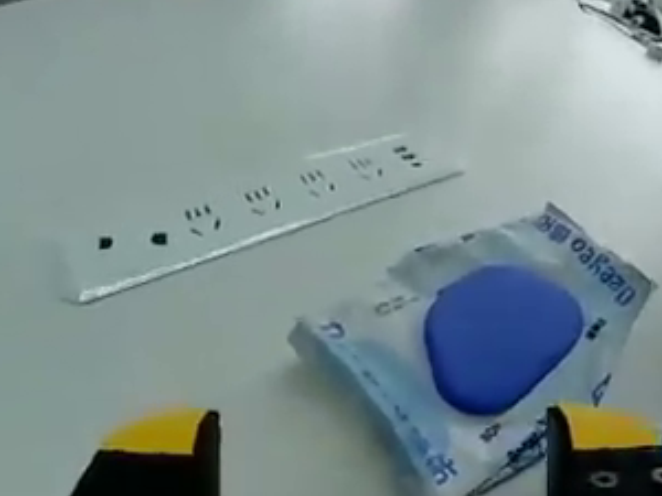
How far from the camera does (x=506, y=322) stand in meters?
0.238

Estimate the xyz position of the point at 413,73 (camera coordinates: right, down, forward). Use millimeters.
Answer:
(87, -188, 473)

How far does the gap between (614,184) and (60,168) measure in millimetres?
476

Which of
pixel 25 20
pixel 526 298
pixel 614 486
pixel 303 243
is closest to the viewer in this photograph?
pixel 614 486

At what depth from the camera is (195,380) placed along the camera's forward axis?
206mm

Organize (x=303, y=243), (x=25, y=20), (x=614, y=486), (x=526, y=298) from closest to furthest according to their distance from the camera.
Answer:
(x=614, y=486) → (x=526, y=298) → (x=303, y=243) → (x=25, y=20)

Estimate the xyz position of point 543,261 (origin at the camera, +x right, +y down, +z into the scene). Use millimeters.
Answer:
(135, 10, 276)

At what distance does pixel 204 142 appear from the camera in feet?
1.090

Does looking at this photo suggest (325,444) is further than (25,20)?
No

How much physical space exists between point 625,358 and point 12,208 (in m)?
0.406

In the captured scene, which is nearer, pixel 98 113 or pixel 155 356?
pixel 155 356

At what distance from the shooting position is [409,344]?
225 mm

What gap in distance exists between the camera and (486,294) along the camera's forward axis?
250 mm

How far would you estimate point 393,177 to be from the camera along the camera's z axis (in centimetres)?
33.5

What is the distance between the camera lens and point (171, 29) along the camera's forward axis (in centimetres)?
47.6

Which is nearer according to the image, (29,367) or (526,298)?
(29,367)

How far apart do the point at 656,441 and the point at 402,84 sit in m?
0.429

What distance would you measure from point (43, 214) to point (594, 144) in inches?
20.22

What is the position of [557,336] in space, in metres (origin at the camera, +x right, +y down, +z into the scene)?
(0.126, 0.052, 0.238)

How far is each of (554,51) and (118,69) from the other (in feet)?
2.150

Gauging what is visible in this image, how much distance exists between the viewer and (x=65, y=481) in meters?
0.158

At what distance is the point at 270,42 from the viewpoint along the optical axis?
1.570ft

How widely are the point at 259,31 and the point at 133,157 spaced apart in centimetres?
27.3
